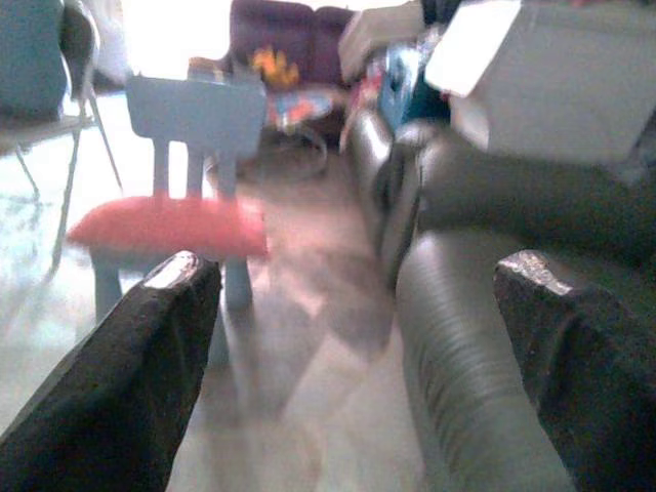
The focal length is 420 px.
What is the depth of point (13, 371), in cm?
96.5
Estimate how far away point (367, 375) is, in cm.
106.4
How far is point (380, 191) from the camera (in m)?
1.30
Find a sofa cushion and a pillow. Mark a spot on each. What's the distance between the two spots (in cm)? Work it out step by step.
Sofa cushion: pixel (584, 349), depth ≈ 7.0 cm
Pillow: pixel (215, 228), depth ≈ 94.4 cm
Gap across the image ≈ 30.5 cm
Depth gap = 94.4 − 7.0 = 87.4 cm
Straight-line distance = √(gap across the image² + depth gap²) = √(30.5² + 87.4²) = 92.6 cm
